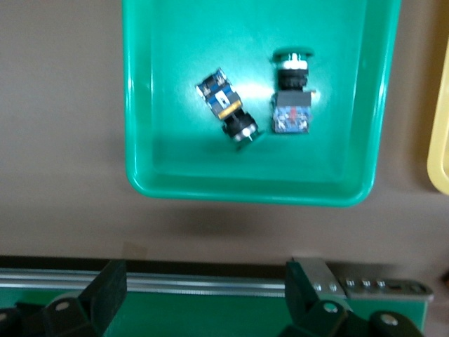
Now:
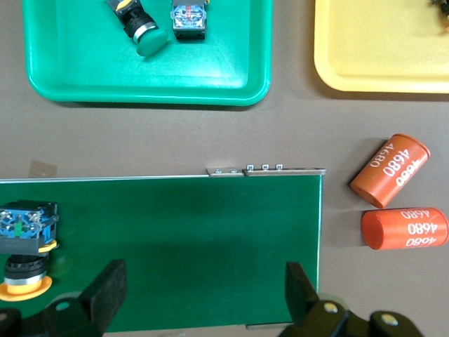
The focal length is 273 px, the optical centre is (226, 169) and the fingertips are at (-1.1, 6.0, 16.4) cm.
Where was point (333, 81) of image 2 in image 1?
[446, 187]
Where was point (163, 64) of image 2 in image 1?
[258, 161]
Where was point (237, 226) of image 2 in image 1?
out of view
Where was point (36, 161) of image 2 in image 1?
[128, 242]
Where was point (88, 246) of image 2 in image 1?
out of view
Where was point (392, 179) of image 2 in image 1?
out of view
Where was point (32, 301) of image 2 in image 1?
out of view
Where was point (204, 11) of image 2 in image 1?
[309, 113]
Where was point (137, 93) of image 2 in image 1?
[233, 193]
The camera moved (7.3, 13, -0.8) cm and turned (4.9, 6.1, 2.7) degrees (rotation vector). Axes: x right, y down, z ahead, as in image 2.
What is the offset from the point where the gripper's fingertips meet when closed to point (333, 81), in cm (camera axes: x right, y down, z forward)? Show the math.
Match in image 1: (446, 187)
Lens distortion: small
Without the rotation = (446, 187) rotated by (-4.9, -6.1, -2.7) degrees = (404, 199)
Shift in y = 199 − 81 = 118 px
Pixels from centre = 199 − 169 = 30 px
Depth = (focal length × move down − pixels from centre × move ahead) ÷ shift = (273 × 13 − 30 × (-0.8)) ÷ 118 = (3549 − (-24)) ÷ 118 = 3573 ÷ 118 = 30.3 cm
Right of the camera ≈ 12.0 cm
Down from the camera ≈ -9.9 cm
Offset = (right, down, depth) − fingertips = (12.0, -9.9, 30.3) − (-1.1, 6.0, 16.4) = (13.1, -15.9, 13.9) cm
Would closing now pinch that exact spot? no
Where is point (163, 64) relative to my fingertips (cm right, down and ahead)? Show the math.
Match in image 1: (258, 161)
Lens distortion: small
Without the rotation = (258, 161) rotated by (-4.9, -6.1, -2.7) degrees = (229, 184)
Shift in y = 184 − 64 = 120 px
Pixels from centre = 184 − 169 = 15 px
Depth = (focal length × move down − pixels from centre × move ahead) ÷ shift = (273 × 13 − 15 × (-0.8)) ÷ 120 = (3549 − (-12)) ÷ 120 = 3561 ÷ 120 = 29.7 cm
Right of the camera = (x − centre x) × depth ÷ focal length = (163 − 226) × 29.7 ÷ 273 = -6.9 cm
Down from the camera = (y − centre y) × depth ÷ focal length = (64 − 169) × 29.7 ÷ 273 = -11.4 cm
Offset = (right, down, depth) − fingertips = (-6.9, -11.4, 29.7) − (-1.1, 6.0, 16.4) = (-5.8, -17.4, 13.3) cm
Would closing now pinch that exact spot? no
